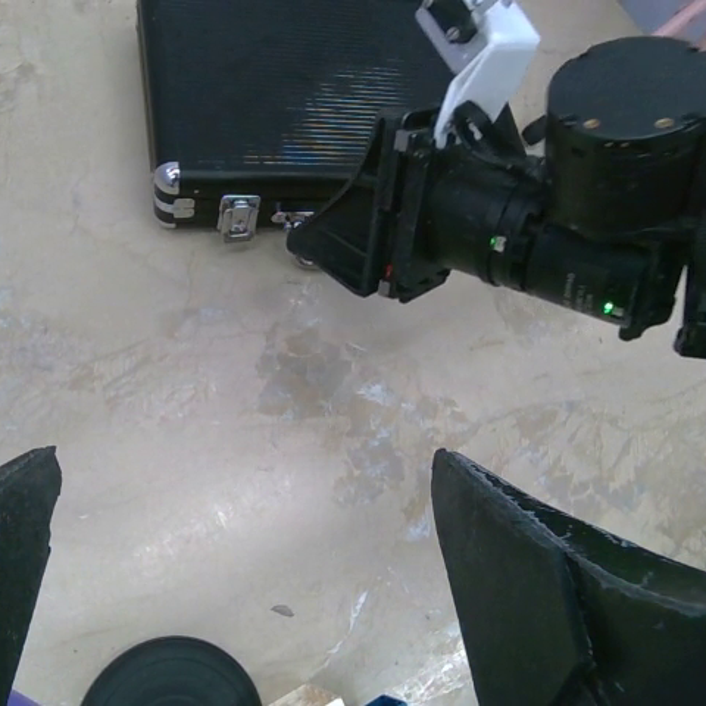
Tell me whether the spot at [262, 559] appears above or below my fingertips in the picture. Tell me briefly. The spot at [262, 559] appears below the fingertips in the picture.
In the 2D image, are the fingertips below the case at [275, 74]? Yes.
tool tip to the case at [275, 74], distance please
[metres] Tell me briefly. Looks like 0.406 m.
